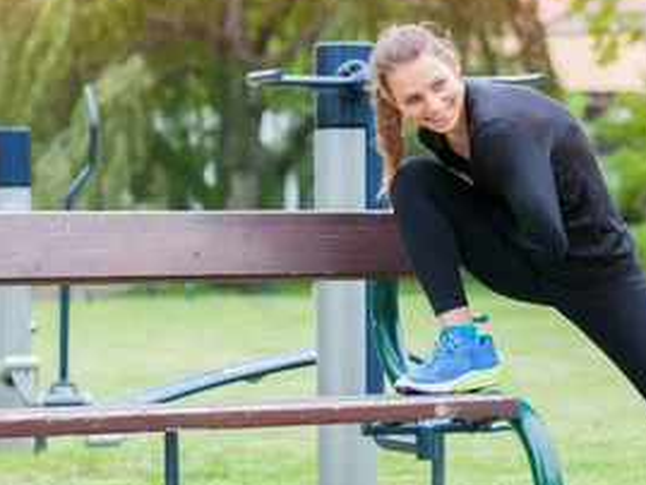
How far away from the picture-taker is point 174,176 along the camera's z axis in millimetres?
32099

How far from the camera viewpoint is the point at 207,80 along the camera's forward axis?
32.7 metres

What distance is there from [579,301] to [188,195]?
2668 centimetres

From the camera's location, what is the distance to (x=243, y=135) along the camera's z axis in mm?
32721

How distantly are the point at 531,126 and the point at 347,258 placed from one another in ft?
2.94

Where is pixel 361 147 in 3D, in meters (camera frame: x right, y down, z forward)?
(0.13, -0.33, 7.82)

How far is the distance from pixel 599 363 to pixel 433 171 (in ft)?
36.8

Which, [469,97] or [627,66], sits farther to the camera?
[627,66]

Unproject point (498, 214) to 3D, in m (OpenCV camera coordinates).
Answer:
(0.45, -0.07, 5.87)

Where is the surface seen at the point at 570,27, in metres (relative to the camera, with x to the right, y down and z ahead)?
(8.48, -7.38, 77.76)

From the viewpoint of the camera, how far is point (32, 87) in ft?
100

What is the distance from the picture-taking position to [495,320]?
23861 mm

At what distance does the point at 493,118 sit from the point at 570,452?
214 inches

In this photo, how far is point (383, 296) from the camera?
6.60 m

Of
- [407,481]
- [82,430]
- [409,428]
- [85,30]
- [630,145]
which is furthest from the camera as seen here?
[630,145]

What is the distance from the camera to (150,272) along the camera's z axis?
6.01 metres

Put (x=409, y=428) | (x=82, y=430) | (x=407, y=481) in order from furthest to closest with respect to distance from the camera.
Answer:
(x=407, y=481) → (x=409, y=428) → (x=82, y=430)

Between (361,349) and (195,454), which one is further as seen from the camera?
(195,454)

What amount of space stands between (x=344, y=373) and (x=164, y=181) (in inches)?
958

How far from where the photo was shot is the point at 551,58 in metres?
32.7

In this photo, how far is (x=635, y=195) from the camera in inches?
1515

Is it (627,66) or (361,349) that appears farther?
(627,66)

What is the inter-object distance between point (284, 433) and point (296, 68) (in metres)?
23.2
